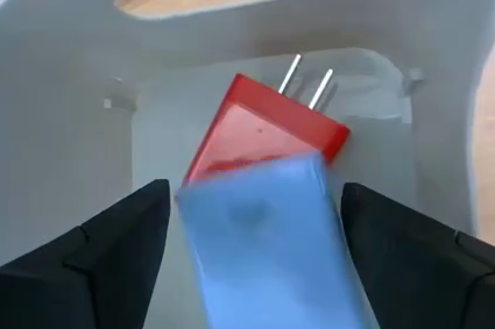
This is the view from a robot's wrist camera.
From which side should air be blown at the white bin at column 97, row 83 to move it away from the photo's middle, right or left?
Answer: right
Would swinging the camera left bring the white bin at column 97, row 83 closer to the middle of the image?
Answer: yes
